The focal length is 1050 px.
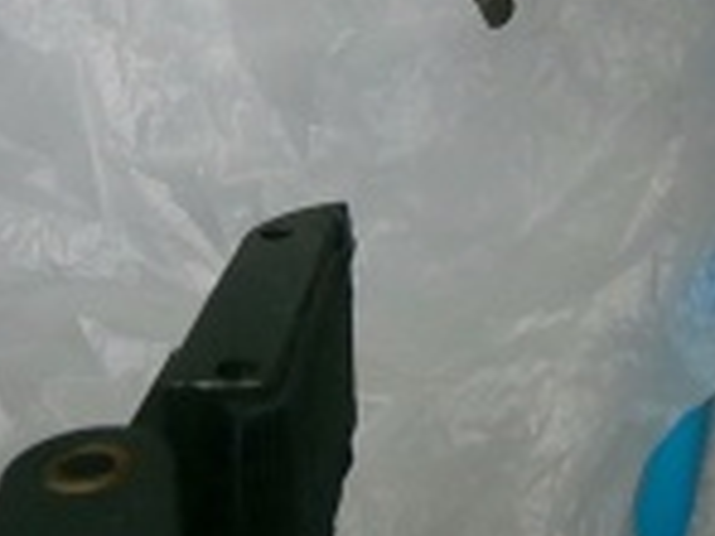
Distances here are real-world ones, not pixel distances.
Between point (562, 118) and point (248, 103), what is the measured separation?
0.059 metres

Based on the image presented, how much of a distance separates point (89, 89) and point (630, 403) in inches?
4.71

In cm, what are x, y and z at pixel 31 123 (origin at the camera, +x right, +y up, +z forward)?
(-6.3, 2.9, 21.1)

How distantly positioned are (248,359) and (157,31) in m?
0.145

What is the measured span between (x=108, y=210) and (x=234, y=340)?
0.406 feet

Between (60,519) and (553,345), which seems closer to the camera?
(60,519)

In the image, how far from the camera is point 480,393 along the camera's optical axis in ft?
0.563

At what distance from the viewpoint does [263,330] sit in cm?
8.3

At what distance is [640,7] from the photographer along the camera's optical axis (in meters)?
0.194

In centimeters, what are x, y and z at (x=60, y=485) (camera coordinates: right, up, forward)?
(-1.9, -1.4, 7.1)

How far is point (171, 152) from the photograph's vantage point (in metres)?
0.201

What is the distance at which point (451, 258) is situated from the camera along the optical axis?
18.2 cm

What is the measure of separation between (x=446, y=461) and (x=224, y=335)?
93 millimetres

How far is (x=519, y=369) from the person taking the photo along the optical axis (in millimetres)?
172

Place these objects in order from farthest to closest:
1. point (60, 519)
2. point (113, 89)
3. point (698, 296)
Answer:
point (113, 89) → point (698, 296) → point (60, 519)

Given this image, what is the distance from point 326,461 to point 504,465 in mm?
82

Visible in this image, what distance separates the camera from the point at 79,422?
0.603 ft

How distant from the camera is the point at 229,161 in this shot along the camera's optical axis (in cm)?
19.7

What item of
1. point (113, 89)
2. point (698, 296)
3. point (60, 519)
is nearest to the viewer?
point (60, 519)

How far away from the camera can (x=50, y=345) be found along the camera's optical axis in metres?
0.191

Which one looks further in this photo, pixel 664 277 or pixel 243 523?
pixel 664 277

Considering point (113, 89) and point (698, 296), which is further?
point (113, 89)

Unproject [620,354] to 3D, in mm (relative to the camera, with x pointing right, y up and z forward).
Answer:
(43, -14, 169)
